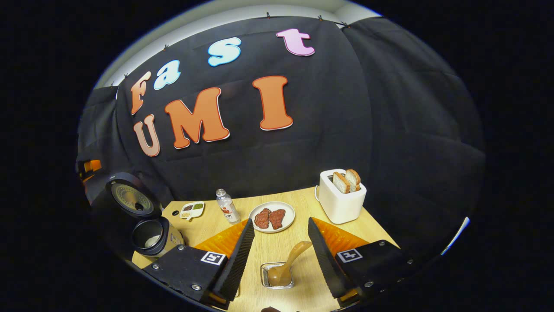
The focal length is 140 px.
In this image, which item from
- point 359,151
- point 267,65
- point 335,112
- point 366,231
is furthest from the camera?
point 359,151

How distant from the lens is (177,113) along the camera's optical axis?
560mm

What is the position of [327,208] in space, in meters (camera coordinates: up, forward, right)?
(-0.211, 0.472, 0.190)

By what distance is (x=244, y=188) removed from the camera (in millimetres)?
753

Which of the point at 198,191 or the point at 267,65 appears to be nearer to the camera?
the point at 267,65

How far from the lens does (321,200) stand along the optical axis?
1.795ft

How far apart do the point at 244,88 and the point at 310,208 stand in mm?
681

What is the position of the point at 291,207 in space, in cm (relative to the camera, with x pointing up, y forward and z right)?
(-23.3, 55.1, 5.8)

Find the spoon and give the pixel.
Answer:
(289,263)

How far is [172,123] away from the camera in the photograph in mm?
578

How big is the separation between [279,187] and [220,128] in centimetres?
47.4

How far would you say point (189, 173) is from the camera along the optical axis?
0.703 meters

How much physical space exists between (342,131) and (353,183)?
37.0 cm

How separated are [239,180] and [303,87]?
2.084 feet

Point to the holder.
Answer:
(265, 277)

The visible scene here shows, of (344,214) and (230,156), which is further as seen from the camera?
(230,156)

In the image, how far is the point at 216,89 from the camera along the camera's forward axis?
0.539 meters

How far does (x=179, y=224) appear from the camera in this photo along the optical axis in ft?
1.686

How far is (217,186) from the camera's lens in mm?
742

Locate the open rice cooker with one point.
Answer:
[153,236]
